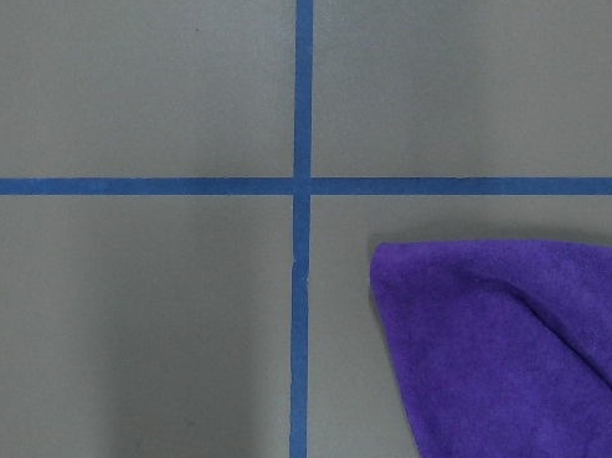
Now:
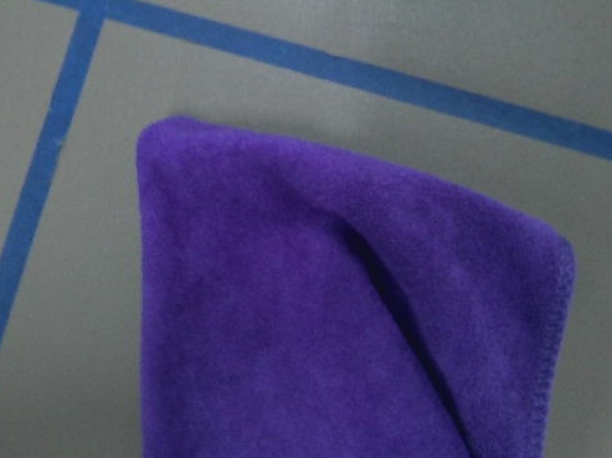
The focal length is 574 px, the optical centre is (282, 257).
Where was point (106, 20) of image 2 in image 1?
[311, 195]
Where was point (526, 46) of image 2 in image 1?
[577, 139]
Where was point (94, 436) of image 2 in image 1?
[383, 454]
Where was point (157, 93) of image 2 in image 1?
[357, 232]
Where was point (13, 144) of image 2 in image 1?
[277, 288]
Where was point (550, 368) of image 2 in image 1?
out of view
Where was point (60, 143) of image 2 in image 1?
[306, 279]
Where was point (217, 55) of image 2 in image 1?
[388, 198]
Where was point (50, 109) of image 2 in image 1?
[293, 260]
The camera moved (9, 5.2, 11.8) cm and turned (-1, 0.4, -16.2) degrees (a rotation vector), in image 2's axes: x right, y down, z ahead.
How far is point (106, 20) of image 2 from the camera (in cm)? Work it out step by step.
In image 1: (311, 195)
Lens distortion: small
With the camera's turn undone = (311, 195) rotated by (1, -0.4, 16.2) degrees = (325, 195)
Parallax in x = 325 − 106 = 219 px
Pixels from centre = 325 − 282 = 43 px
Depth = (focal length × move right − pixels from centre × move ahead) / parallax = (574 × 9 − 43 × 11.8) / 219 = (5166 − 507.4) / 219 = 4658.6 / 219 = 21.3 cm
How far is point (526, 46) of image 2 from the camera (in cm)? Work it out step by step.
In image 1: (577, 139)
Lens distortion: small
With the camera's turn undone = (577, 139) rotated by (1, -0.4, 16.2) degrees = (595, 216)
Parallax in y = 216 − 46 = 170 px
Pixels from centre = 216 − 257 = -41 px
Depth = (focal length × move down − pixels from centre × move ahead) / parallax = (574 × 5.2 − (-41) × 11.8) / 170 = (2984.8 − (-483.8)) / 170 = 3468.6 / 170 = 20.4 cm
